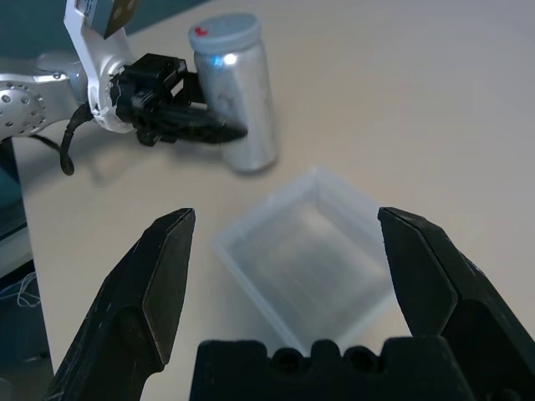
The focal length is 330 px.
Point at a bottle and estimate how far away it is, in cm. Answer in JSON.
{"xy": [231, 64], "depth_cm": 23.9}
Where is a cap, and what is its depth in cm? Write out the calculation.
Pixel: (229, 32)
Edges: (190, 40), (260, 27)
Size in the image = sqrt((260 - 190)**2 + (40 - 27)**2) = 71 px
Physical size ~ 5.1 cm
Depth = focal length * physical size / size in the image = 330 * 5.1 / 71 = 23.7 cm
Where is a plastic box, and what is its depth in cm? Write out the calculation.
Pixel: (305, 255)
Edges: (271, 195), (369, 323)
Size in the image = sqrt((369 - 271)**2 + (323 - 195)**2) = 161 px
Physical size ~ 11.0 cm
Depth = focal length * physical size / size in the image = 330 * 11.0 / 161 = 22.5 cm
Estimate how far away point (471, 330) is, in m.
0.08
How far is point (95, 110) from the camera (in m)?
0.27
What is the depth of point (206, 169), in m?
0.34
